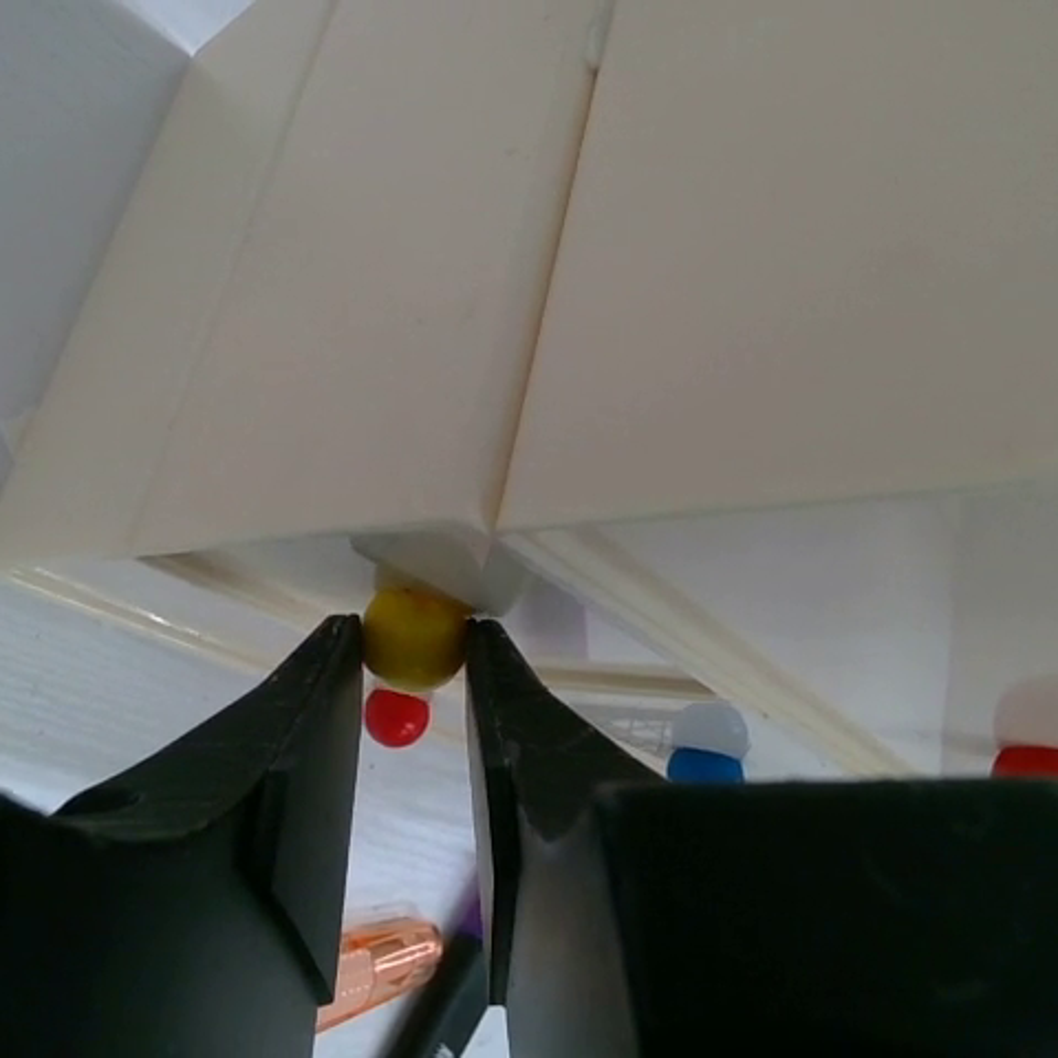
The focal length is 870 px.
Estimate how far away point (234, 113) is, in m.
0.20
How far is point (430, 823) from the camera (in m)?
0.32
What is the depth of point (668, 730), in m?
0.19
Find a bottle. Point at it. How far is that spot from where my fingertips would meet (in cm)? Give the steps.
Where the fingertips would meet: pixel (408, 635), depth ~ 14.9 cm
Bottle: pixel (389, 953), depth ~ 28.3 cm
Forward = object depth - fingertip depth = 28.3 - 14.9 = 13.4 cm
Right of the fingertips ~ -1.2 cm
Down from the fingertips ~ 11.9 cm
Total distance = sqrt(forward**2 + right**2 + down**2) = sqrt(13.4**2 + (-1.2)**2 + 11.9**2) = 18.0 cm
